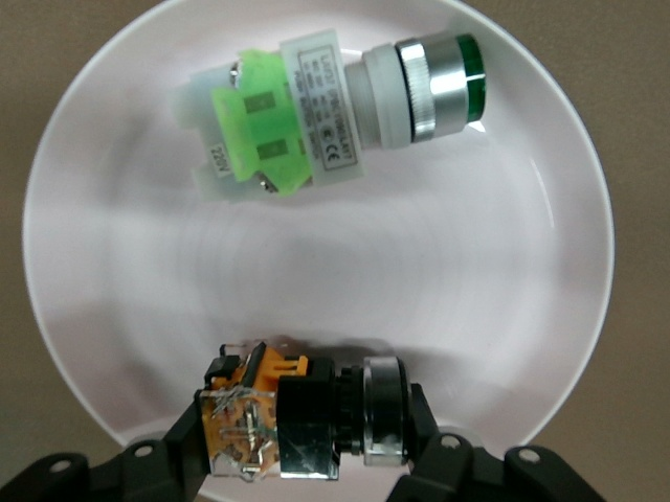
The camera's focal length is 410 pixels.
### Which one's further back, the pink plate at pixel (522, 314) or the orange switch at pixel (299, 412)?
the pink plate

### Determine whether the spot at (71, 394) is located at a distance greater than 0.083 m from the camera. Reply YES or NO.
YES

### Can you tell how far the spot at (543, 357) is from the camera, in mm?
~141 mm

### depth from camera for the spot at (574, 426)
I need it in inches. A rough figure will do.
~6 in

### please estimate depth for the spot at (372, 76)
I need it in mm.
~101 mm

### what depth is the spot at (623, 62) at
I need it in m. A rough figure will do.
~0.12 m

